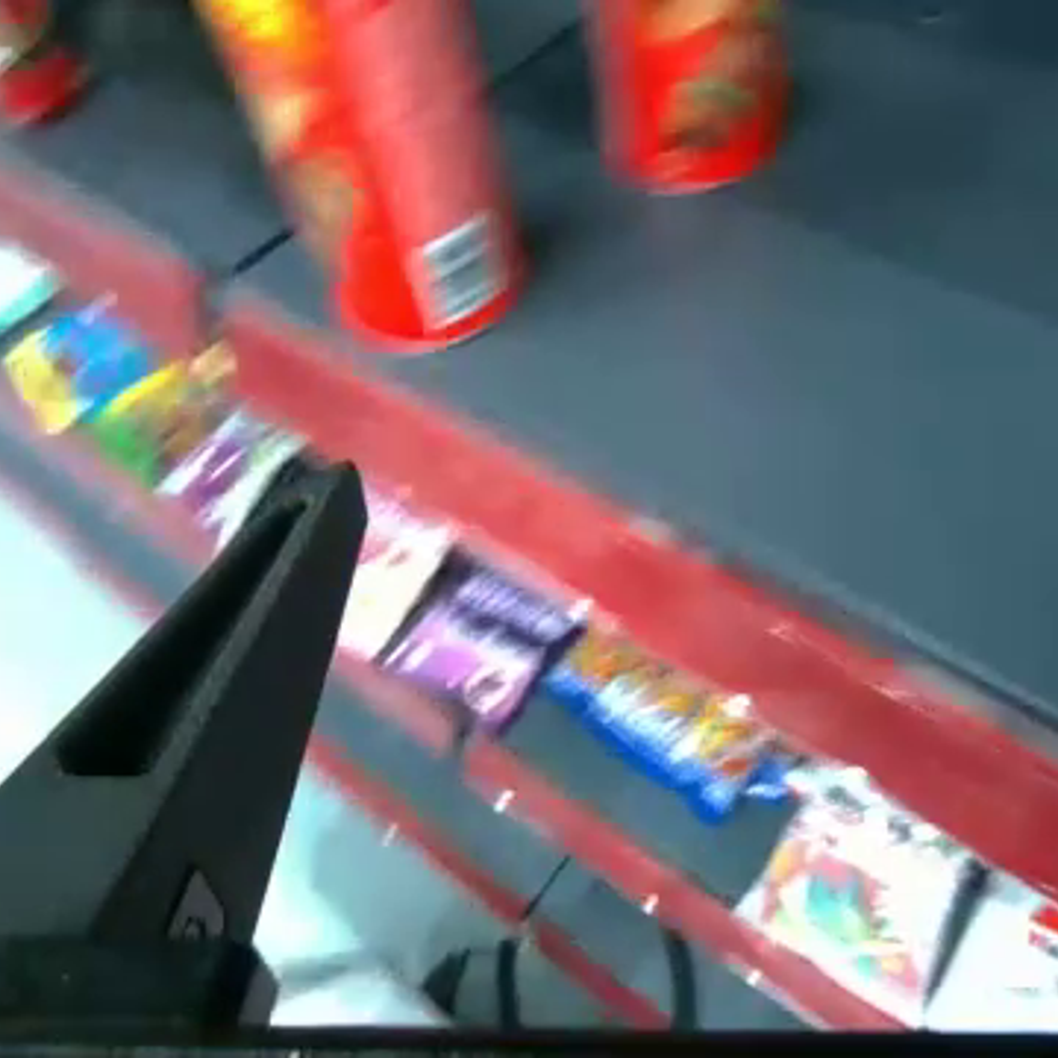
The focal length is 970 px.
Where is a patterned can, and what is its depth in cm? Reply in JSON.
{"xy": [689, 54], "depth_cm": 33.5}
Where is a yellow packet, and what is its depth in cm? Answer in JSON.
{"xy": [33, 371], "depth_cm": 91.6}
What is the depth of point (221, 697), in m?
0.085
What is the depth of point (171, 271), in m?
0.372
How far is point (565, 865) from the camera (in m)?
1.028
